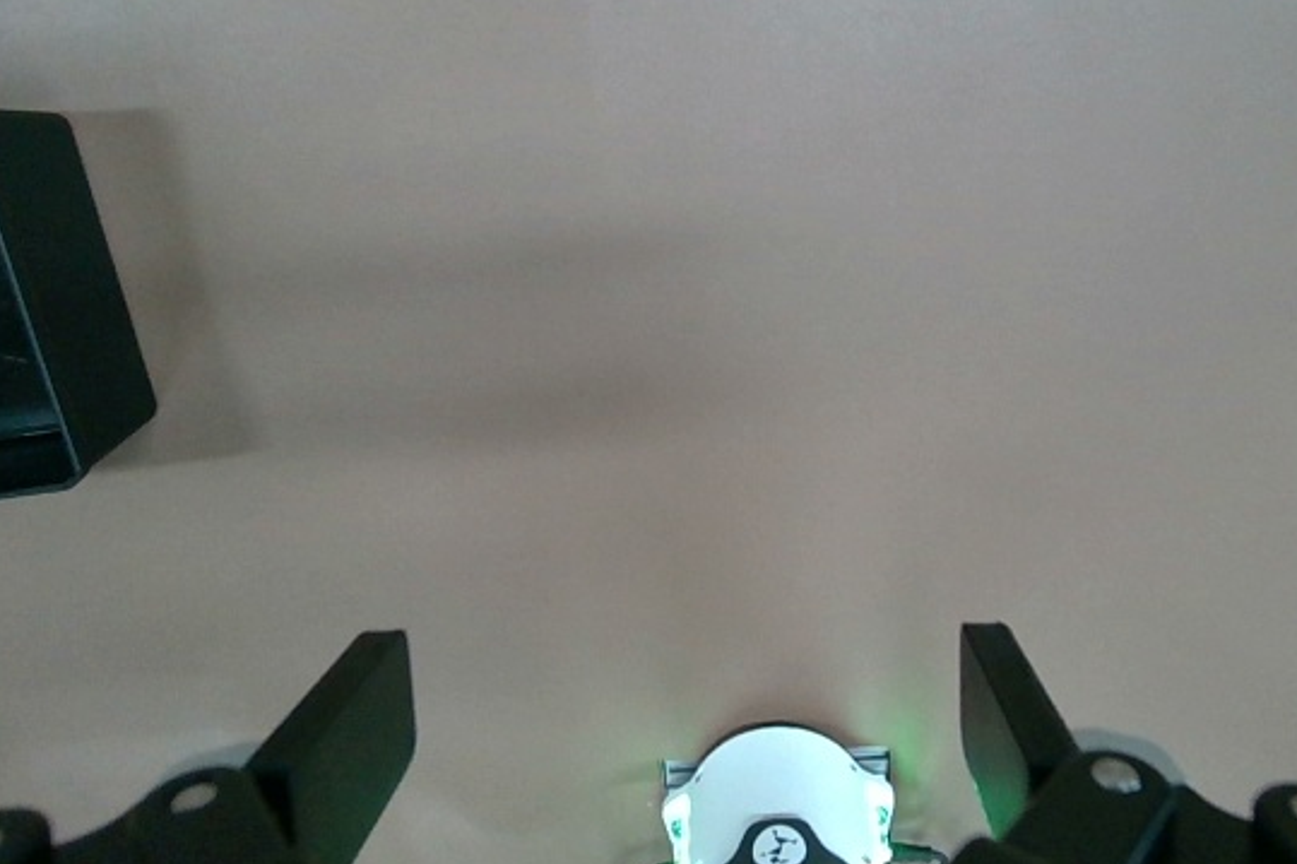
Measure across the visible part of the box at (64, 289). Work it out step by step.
Actual span ≈ 24.0 cm
Edge pixels: (64, 119), (64, 487)
Span in the image = 487 - 119 = 368 px
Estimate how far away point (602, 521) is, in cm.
70.1
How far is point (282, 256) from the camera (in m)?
0.649
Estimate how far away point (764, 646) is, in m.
0.729
